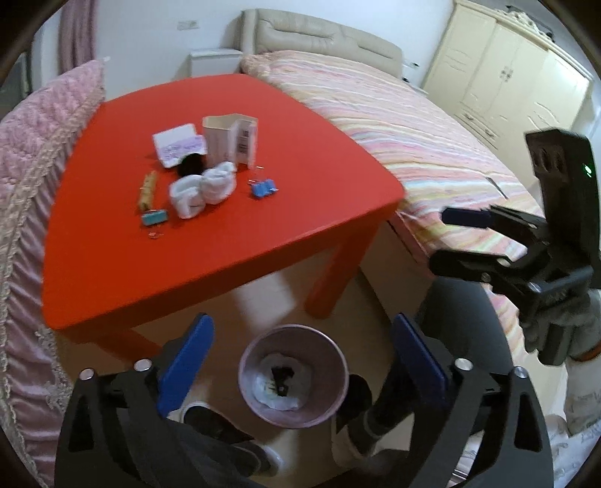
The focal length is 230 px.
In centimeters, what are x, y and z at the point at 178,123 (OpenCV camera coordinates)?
(-23.2, -24.3, 33.3)

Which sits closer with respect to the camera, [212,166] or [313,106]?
[212,166]

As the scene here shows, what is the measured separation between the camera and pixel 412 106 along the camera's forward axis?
114.6 cm

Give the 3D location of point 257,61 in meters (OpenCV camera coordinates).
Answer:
(-0.291, -1.217, 1.062)

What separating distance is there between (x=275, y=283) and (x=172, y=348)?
0.652 meters

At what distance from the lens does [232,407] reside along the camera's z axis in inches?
19.17

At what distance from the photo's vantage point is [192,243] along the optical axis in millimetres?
203

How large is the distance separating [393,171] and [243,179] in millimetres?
380

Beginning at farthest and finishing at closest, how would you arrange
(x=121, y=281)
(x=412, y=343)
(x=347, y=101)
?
(x=347, y=101) → (x=121, y=281) → (x=412, y=343)

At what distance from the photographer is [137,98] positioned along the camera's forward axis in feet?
1.349

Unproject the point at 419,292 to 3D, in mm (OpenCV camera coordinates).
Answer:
(282, 92, 504)

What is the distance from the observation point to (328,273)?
54.5cm

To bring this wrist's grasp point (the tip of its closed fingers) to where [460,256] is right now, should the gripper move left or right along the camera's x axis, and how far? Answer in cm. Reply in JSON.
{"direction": "right", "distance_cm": 9.5}

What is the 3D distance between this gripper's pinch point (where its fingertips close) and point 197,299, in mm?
128

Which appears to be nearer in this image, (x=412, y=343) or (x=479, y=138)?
(x=412, y=343)

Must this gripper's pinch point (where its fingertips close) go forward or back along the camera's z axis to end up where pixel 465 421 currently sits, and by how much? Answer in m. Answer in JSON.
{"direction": "back", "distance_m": 0.091}

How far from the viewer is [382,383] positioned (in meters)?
0.603

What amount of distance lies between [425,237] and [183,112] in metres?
0.565

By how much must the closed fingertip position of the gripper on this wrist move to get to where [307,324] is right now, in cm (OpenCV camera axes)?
(1.4, 17.5, 54.0)

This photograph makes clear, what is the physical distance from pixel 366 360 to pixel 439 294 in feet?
1.323

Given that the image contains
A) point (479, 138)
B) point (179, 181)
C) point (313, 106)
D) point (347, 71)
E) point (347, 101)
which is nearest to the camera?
point (179, 181)

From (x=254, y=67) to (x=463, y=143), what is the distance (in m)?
1.307

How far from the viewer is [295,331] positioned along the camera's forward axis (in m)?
0.461

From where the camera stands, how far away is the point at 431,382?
0.221ft

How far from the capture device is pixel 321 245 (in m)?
0.268

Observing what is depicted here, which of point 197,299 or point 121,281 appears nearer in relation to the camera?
point 121,281

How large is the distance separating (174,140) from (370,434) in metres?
0.652
